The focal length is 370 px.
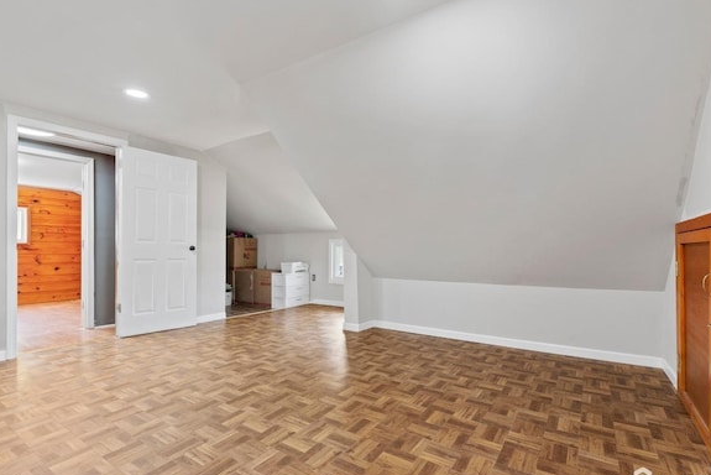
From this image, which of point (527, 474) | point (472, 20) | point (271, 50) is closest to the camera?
point (527, 474)

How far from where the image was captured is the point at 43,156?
4487 mm

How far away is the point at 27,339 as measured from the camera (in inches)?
166

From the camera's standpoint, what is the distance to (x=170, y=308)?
455 cm

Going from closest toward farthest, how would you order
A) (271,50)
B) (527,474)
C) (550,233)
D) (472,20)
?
(527,474) → (472,20) → (271,50) → (550,233)

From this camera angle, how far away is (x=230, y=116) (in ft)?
12.5

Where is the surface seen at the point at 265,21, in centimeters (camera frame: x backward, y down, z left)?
(-219, -125, 52)

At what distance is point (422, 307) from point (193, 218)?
3.06m

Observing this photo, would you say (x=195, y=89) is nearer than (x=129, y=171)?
Yes

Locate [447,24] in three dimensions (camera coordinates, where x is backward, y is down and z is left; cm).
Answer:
(-209, -121, -52)

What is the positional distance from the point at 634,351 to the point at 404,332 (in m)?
2.24

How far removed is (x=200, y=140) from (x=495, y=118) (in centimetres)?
359

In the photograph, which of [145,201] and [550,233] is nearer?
[550,233]

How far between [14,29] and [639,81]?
3.65 metres

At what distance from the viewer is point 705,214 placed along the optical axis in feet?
6.40

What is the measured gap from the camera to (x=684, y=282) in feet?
7.90

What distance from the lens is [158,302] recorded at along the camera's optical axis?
4449 millimetres

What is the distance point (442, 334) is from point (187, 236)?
3.33 m

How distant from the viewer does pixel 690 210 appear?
90.1 inches

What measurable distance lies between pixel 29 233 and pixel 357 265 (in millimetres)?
6632

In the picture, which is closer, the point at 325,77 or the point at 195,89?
the point at 325,77

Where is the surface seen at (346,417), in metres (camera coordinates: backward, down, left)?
(-2.19, 1.07, 0.05)

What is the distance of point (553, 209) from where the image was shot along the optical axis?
2.82 metres
